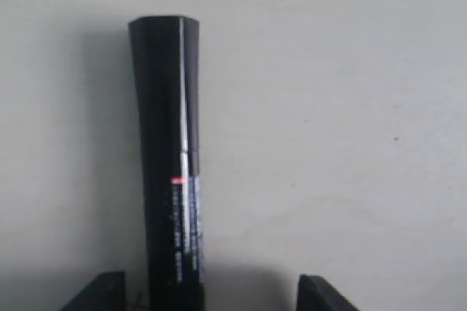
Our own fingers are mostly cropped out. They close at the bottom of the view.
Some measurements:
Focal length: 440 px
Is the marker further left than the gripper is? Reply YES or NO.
YES
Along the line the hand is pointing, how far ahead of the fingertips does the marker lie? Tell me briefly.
I'd say 6 millimeters.
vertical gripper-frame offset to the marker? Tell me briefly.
68 millimeters up in the wrist view.
